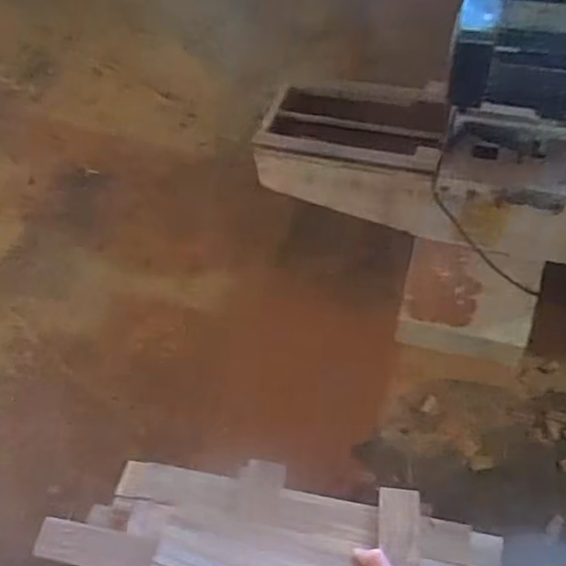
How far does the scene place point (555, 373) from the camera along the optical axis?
1.40 metres

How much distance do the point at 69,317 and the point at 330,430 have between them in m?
0.80

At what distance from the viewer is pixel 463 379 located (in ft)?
4.71

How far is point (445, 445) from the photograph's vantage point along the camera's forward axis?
4.445 ft

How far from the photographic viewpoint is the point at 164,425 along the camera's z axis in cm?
158.9

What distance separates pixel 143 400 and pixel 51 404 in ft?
0.77

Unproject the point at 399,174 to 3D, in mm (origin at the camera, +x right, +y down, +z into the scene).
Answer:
(256, -237, 1348)

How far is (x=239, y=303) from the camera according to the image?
175.4cm

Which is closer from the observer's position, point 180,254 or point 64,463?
point 64,463

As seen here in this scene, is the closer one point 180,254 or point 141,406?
point 141,406

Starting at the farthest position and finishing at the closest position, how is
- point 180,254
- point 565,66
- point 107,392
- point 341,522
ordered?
point 180,254
point 107,392
point 565,66
point 341,522

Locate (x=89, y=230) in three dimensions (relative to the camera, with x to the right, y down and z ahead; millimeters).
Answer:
(-577, -157, 1791)

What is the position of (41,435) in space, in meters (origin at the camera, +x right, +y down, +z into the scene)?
(-0.607, 0.382, 1.475)

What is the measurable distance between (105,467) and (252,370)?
18.75 inches

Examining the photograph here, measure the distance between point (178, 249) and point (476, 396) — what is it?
926 millimetres

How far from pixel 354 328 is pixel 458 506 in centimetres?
61.5

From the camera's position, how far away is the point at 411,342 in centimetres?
145.6

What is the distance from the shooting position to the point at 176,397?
163.9 centimetres

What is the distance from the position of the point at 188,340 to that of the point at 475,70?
1.04 m

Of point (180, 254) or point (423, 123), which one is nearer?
point (423, 123)

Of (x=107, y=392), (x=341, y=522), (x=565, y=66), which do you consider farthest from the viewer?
(x=107, y=392)

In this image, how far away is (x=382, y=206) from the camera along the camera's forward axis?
1500 mm

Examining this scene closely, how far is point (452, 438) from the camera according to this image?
1362 millimetres
